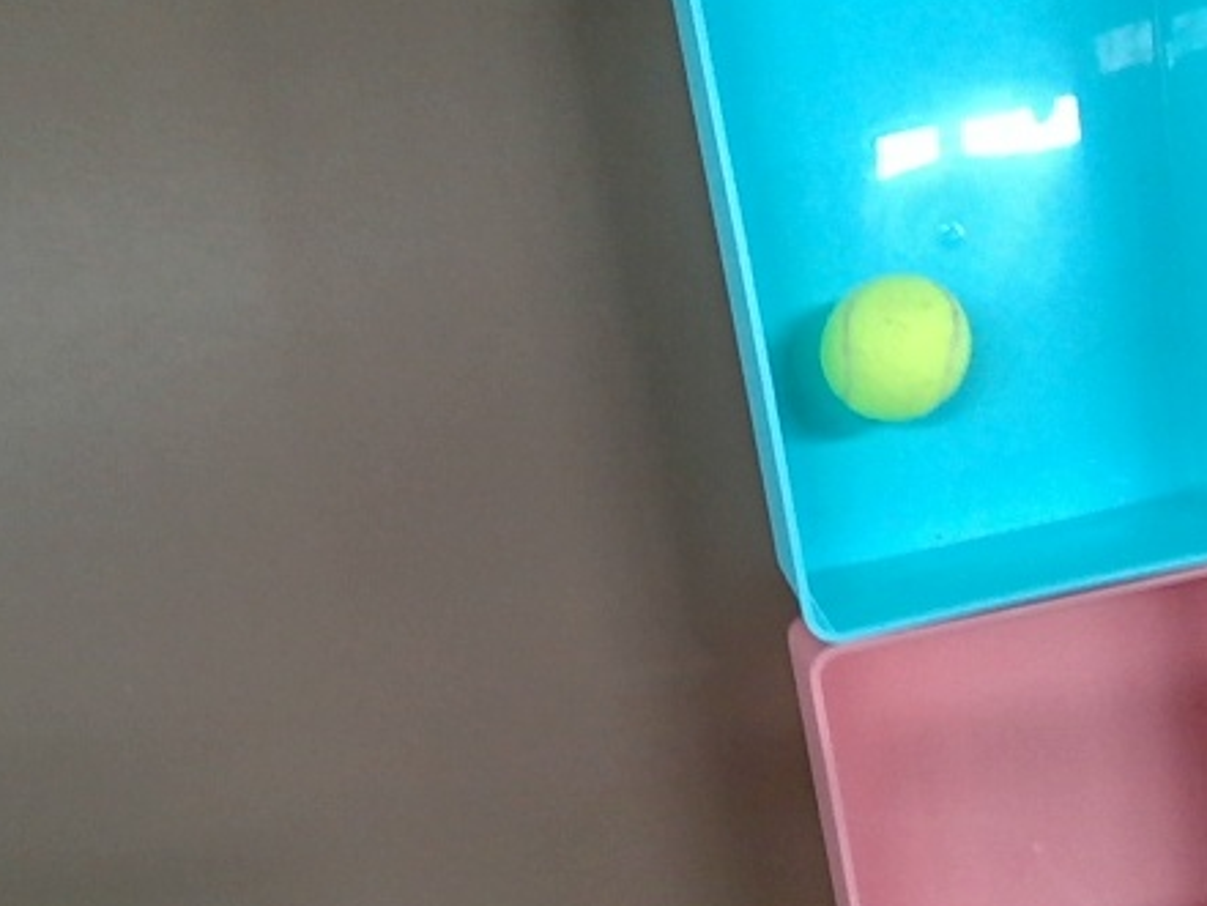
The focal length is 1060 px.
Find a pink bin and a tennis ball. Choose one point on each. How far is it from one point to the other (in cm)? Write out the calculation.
Pink bin: pixel (1107, 803), depth ~ 57.2 cm
Tennis ball: pixel (899, 329), depth ~ 46.2 cm
Difference across the image ~ 27.3 cm
Depth difference = 57.2 - 46.2 = 11.0 cm
Distance = sqrt(difference across the image**2 + depth difference**2) = sqrt(27.3**2 + 11.0**2) = 29.4 cm
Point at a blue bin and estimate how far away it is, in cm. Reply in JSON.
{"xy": [1087, 132], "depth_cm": 50.7}
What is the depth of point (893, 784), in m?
0.570
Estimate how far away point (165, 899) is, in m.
0.581
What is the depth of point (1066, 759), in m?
0.567
